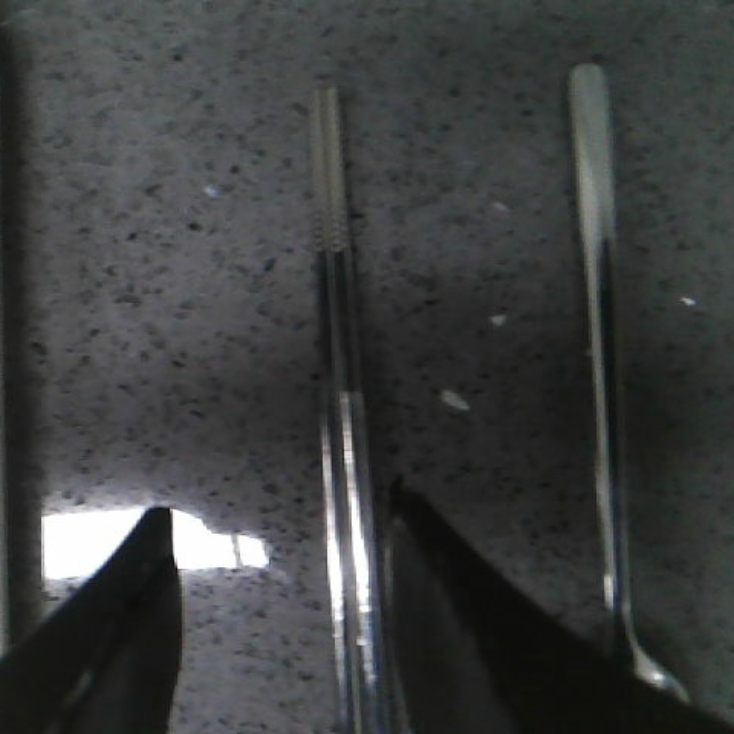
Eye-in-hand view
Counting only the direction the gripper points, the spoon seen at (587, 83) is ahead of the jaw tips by 9.9 cm.
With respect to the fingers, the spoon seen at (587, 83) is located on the right.
